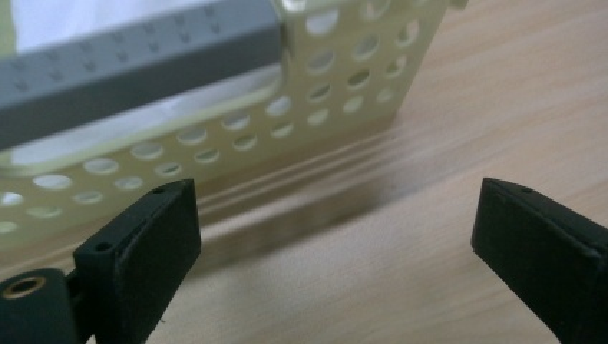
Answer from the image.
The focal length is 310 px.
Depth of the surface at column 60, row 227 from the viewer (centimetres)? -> 12.4
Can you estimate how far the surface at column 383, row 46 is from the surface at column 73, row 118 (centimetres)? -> 8.5
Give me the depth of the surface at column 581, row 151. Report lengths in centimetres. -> 13.9
